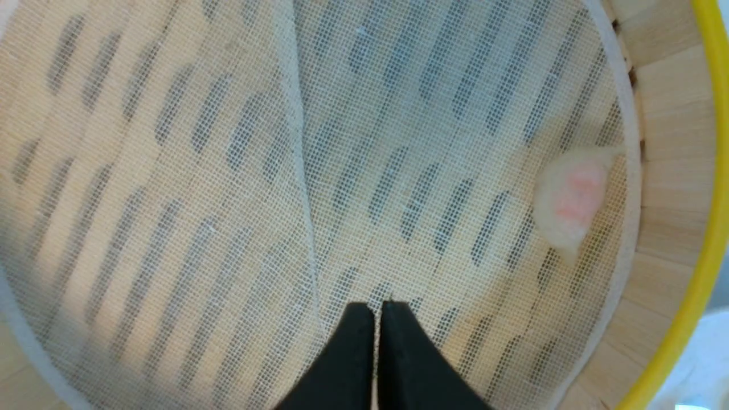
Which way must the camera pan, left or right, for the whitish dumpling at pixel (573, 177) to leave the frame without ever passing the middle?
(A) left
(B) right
(A) left
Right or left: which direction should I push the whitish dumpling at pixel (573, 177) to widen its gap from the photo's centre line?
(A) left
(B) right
(B) right
